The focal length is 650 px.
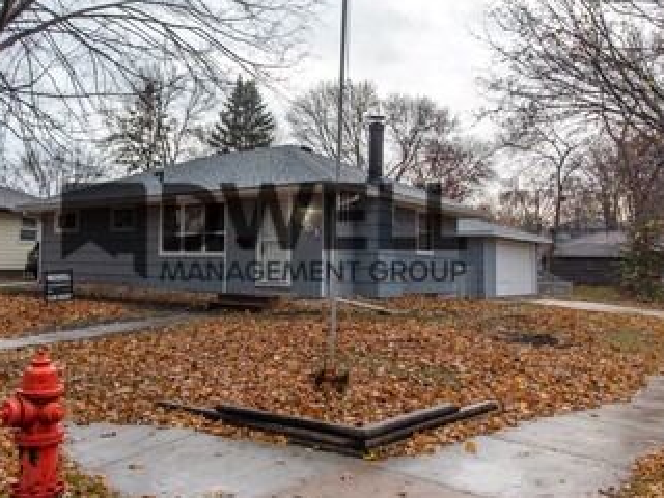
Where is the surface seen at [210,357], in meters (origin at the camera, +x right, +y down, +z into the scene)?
(-1.60, 1.41, 8.38)

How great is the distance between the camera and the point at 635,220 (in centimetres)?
2558

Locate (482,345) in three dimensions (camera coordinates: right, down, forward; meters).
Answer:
(2.16, 1.41, 9.90)

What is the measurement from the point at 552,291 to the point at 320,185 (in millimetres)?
16775

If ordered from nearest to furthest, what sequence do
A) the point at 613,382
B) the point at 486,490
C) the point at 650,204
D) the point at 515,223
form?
the point at 486,490, the point at 613,382, the point at 650,204, the point at 515,223

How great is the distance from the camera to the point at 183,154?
38.7 m

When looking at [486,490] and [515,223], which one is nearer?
[486,490]

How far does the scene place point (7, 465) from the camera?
4186 millimetres

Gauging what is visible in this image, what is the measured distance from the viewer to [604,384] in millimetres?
8175

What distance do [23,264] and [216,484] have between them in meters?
22.5

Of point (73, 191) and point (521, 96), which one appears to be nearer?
point (521, 96)

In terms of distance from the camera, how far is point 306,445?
205 inches

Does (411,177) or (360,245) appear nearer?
(360,245)

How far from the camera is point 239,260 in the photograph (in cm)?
1482

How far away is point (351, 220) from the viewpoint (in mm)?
14900

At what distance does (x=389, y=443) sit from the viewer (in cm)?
521

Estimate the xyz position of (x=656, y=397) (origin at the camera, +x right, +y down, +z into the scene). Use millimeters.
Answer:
(3607, 1658, 7803)

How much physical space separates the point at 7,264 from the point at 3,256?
0.36m

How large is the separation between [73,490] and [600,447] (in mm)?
4058

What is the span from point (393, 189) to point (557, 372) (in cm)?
726

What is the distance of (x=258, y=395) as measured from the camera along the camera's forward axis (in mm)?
6588

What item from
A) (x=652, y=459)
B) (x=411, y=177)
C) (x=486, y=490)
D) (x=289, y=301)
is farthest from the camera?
(x=411, y=177)

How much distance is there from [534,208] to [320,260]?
3861 centimetres
